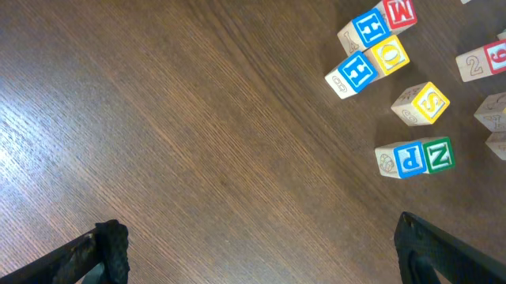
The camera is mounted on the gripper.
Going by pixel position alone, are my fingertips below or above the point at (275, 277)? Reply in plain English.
The fingertips appear above the point at (275, 277) in the 2D image.
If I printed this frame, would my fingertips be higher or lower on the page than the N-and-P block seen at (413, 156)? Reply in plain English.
The fingertips are lower in the frame.
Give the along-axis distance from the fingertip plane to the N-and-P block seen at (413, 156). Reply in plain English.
Moving straight along its axis, the tool tip reaches the level of the N-and-P block seen at (413, 156) after 5.5 inches.
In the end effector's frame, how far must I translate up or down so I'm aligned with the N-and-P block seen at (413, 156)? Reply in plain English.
The up/down offset of the N-and-P block seen at (413, 156) from the tool axis, in the gripper's frame, is 1.8 inches down.
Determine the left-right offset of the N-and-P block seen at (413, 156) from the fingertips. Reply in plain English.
For the fingers to line up with the N-and-P block seen at (413, 156), the hand should shift 6.0 inches right.
